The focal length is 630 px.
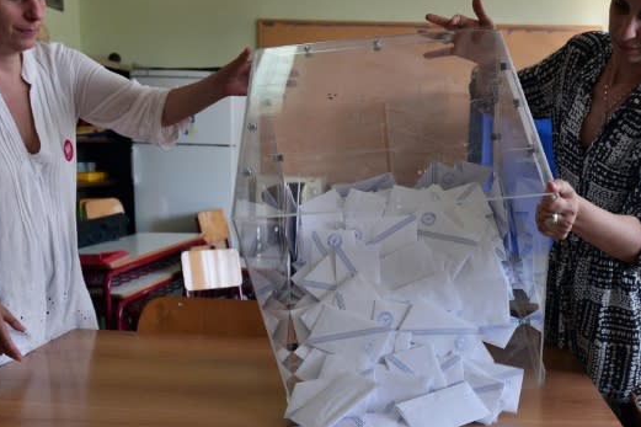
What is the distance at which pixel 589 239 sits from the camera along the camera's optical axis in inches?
32.4

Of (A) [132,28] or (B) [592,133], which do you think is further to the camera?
(A) [132,28]

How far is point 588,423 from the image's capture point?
0.82 m

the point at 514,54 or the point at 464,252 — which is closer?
the point at 464,252

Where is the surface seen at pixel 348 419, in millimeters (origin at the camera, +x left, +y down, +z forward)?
(-37, 265, 804)

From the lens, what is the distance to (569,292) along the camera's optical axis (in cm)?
102

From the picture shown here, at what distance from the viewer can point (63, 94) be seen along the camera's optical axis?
131cm

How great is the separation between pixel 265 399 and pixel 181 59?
3.75 m

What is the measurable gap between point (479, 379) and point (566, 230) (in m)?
0.25

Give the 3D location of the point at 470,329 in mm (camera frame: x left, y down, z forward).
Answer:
(-212, 163, 875)

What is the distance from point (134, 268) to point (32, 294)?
1.90 metres

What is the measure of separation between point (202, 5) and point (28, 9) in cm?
335

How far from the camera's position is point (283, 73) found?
111cm

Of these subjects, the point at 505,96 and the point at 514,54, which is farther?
the point at 514,54

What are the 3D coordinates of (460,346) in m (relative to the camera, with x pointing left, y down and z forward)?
(-0.20, 0.19, 0.88)

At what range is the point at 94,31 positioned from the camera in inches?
175

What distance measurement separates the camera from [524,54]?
4.00m

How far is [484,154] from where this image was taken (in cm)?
104

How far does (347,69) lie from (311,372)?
55cm

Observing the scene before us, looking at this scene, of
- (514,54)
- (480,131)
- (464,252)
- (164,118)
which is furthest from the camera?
(514,54)

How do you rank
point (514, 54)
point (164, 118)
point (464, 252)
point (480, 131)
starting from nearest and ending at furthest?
1. point (464, 252)
2. point (480, 131)
3. point (164, 118)
4. point (514, 54)

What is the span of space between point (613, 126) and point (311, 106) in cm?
51

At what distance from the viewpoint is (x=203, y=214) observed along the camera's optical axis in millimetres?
4053
